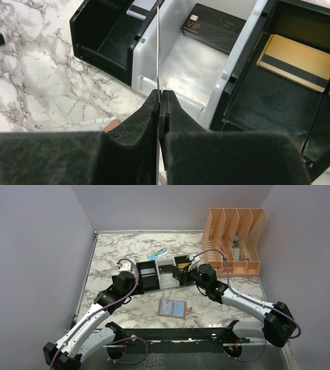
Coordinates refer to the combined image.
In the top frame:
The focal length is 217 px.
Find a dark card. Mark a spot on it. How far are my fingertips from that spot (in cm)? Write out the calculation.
Where the fingertips would meet: at (162, 94), depth ~ 14.9 cm
Dark card: at (214, 26), depth ~ 32.5 cm
Ahead = object depth - fingertip depth = 32.5 - 14.9 = 17.6 cm
Right of the fingertips ~ 6.9 cm
Down from the fingertips ~ -8.0 cm
Total distance = sqrt(ahead**2 + right**2 + down**2) = sqrt(17.6**2 + 6.9**2 + (-8.0)**2) = 20.5 cm
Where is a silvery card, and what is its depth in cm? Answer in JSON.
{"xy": [142, 4], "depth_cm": 38.6}
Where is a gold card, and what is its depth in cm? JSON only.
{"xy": [297, 62], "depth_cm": 29.2}
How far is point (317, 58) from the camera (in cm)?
28.8
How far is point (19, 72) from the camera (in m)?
0.403
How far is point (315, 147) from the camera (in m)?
0.234
